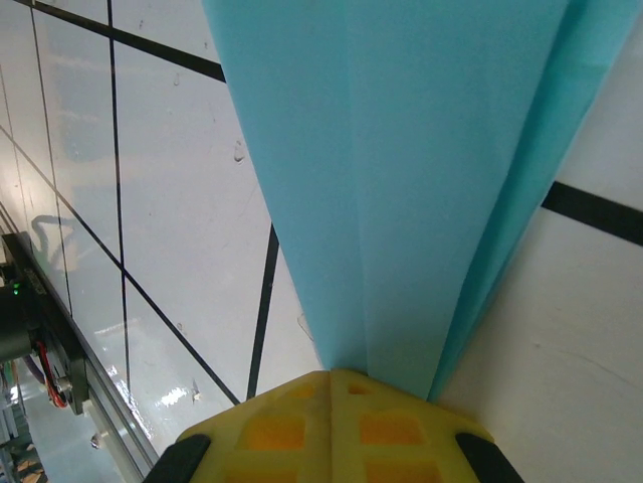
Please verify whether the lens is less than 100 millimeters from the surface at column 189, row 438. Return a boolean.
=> true
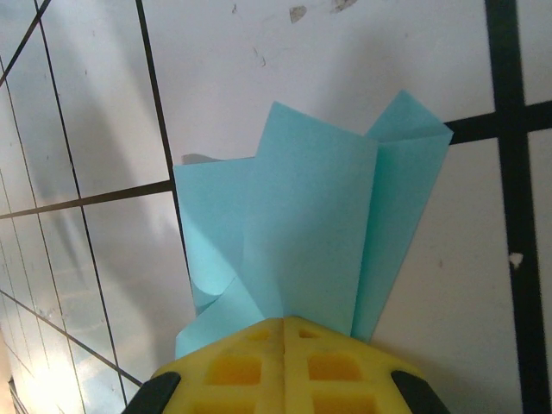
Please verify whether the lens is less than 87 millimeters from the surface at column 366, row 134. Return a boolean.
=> true
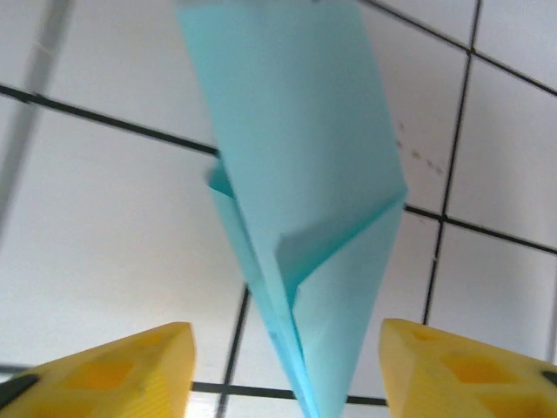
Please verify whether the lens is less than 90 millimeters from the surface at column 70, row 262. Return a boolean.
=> false
